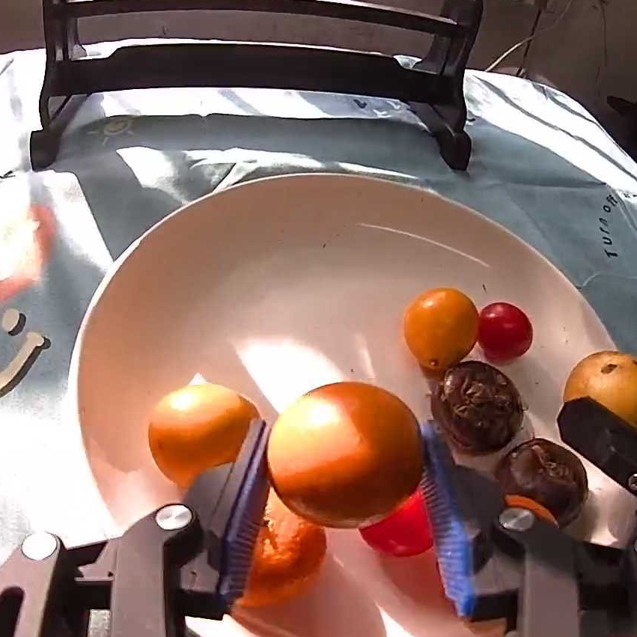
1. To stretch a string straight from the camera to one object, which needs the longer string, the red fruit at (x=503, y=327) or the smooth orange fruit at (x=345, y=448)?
The red fruit.
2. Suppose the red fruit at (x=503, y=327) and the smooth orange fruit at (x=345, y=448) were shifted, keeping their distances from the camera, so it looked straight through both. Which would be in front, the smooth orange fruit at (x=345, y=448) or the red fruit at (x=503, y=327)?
The smooth orange fruit.
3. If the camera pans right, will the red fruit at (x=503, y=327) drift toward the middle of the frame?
Yes.
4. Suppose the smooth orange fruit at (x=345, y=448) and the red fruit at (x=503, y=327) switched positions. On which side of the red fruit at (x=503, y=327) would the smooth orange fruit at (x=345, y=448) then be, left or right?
Right.
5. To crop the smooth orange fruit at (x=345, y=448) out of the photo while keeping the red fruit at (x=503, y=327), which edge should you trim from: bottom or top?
Bottom.
